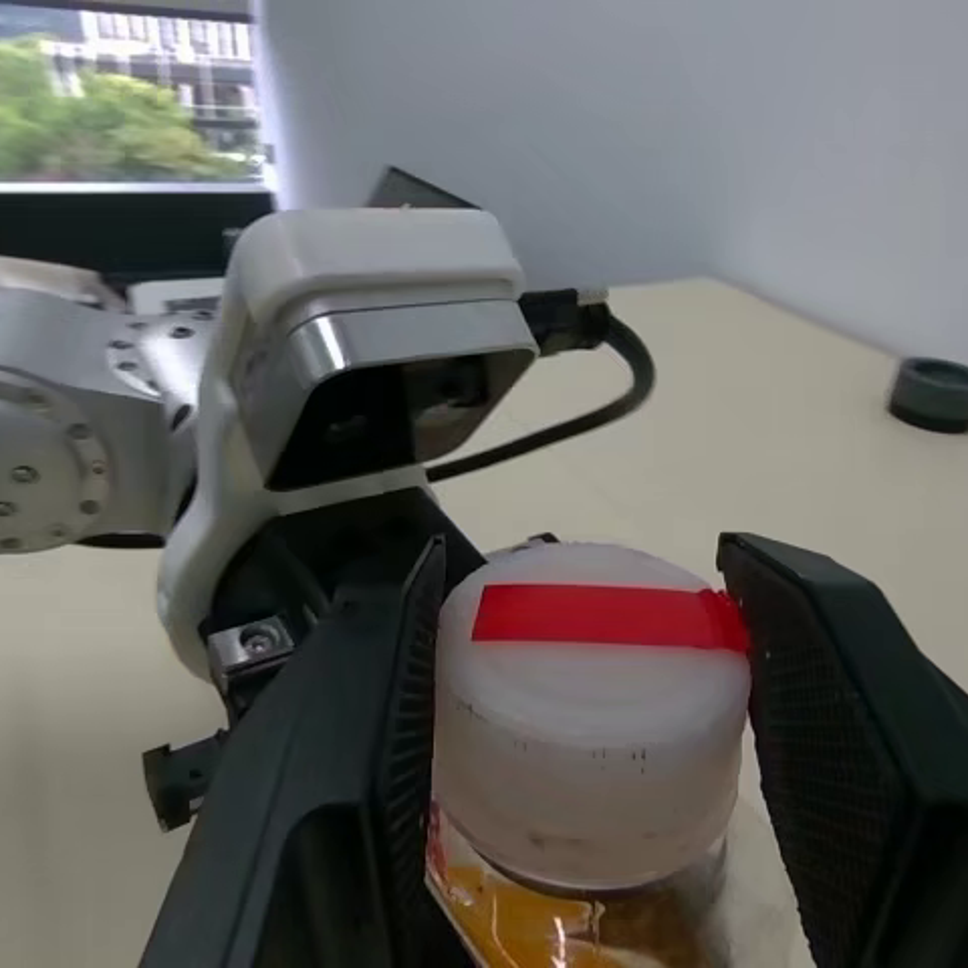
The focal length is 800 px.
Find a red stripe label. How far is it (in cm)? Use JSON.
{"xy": [519, 614], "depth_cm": 9.8}
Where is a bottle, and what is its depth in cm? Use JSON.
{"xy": [595, 670], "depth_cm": 9.0}
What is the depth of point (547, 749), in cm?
8.6
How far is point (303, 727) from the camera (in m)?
0.066
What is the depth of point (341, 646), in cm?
7.3
